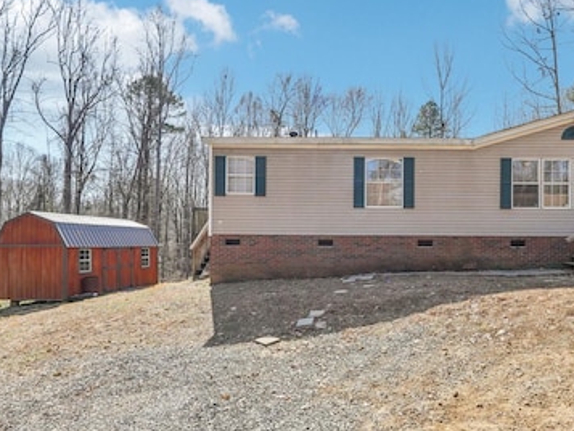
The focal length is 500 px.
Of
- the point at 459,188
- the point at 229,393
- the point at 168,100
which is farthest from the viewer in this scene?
the point at 168,100

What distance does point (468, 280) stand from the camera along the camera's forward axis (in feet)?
34.2

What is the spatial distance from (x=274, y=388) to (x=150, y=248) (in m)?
16.6

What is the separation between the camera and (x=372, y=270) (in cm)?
1264

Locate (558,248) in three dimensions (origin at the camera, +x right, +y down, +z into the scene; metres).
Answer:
(6.97, 0.83, 11.83)

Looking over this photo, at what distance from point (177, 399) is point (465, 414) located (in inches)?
138

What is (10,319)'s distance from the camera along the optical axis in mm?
14124

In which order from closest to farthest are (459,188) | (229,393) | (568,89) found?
(229,393) → (459,188) → (568,89)

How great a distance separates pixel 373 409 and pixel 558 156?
9.72m

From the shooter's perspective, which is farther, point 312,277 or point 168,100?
point 168,100

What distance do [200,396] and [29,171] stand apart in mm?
39062

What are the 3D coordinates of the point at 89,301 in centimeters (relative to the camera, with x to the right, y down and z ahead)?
(-568, 256, 1568)

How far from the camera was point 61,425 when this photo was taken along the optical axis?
6149mm

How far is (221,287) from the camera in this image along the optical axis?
12.7 meters

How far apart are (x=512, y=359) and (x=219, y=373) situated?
3.95 meters

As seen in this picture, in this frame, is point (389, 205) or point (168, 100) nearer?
point (389, 205)

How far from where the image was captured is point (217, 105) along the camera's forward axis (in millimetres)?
32831

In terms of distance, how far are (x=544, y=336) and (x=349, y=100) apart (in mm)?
25598

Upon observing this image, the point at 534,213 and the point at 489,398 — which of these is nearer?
the point at 489,398

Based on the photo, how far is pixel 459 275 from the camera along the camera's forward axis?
11.3 m

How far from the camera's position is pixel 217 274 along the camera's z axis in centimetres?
1314

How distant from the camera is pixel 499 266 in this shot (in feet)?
39.5

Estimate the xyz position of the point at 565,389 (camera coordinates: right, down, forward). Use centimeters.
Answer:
(287, 181, 469)
